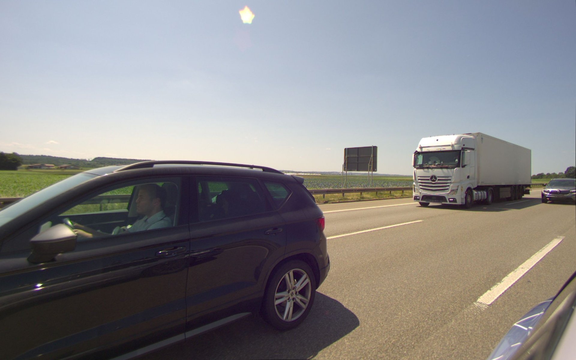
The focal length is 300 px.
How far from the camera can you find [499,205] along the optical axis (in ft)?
54.0

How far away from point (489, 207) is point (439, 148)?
3816 mm

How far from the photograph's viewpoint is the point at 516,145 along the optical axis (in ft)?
69.7

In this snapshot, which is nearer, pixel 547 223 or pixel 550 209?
pixel 547 223

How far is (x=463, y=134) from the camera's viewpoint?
15.3 m

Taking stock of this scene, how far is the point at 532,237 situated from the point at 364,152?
58.6 ft

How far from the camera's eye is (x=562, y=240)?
7.25 metres

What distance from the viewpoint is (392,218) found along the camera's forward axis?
35.1 ft

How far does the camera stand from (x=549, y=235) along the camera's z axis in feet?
25.9

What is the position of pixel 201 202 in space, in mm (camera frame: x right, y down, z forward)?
(-675, 204, 2443)

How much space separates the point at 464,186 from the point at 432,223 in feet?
22.1

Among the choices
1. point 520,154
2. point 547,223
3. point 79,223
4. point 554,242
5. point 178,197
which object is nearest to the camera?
point 79,223

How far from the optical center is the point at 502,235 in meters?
7.68

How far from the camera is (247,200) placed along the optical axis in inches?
120

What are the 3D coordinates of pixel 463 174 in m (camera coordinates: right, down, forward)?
(9.00, -0.11, 14.92)

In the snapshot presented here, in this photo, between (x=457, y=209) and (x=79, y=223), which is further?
(x=457, y=209)

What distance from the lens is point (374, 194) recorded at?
73.1ft

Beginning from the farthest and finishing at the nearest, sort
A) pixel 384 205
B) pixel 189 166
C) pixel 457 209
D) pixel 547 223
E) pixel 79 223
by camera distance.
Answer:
1. pixel 384 205
2. pixel 457 209
3. pixel 547 223
4. pixel 189 166
5. pixel 79 223

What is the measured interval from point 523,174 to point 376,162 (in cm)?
1097

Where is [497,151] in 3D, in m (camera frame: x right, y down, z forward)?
(13.08, -1.49, 18.27)

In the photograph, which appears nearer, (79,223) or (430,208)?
(79,223)

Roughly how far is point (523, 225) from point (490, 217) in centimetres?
211

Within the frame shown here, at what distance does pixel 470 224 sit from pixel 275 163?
8940mm
